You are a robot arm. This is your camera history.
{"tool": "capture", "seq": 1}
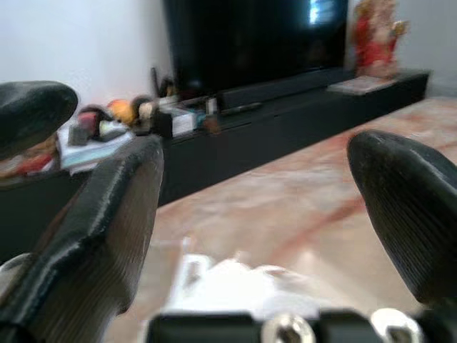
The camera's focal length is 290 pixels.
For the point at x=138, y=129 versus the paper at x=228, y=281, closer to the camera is the paper at x=228, y=281.
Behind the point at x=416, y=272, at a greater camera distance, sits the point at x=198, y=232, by 22.9 cm.
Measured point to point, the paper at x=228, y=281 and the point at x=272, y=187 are 17.1 cm apart.
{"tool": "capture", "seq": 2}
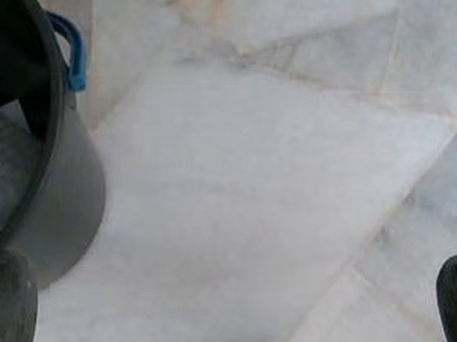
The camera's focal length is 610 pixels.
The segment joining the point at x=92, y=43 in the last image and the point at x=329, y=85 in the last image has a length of 26.6 cm.
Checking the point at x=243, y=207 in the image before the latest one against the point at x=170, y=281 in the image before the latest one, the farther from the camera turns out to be the point at x=243, y=207 in the image before the latest one.
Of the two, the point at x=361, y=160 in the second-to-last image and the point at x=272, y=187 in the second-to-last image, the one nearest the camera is the point at x=361, y=160 in the second-to-last image.
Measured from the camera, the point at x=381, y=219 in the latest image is 66.4 cm away.
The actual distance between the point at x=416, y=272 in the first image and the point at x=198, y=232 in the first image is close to 24.4 cm.
